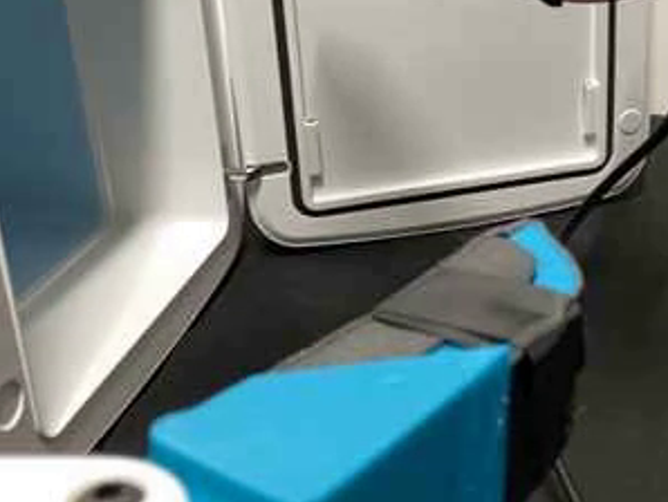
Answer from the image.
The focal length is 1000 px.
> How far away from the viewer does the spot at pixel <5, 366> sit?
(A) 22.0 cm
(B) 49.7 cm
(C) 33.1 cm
(C) 33.1 cm
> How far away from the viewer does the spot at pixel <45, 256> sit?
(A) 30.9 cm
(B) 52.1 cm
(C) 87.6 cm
(B) 52.1 cm
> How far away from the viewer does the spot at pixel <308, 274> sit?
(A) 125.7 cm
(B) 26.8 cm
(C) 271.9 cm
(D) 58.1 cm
(D) 58.1 cm
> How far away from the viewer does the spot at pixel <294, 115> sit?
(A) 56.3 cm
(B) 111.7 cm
(A) 56.3 cm
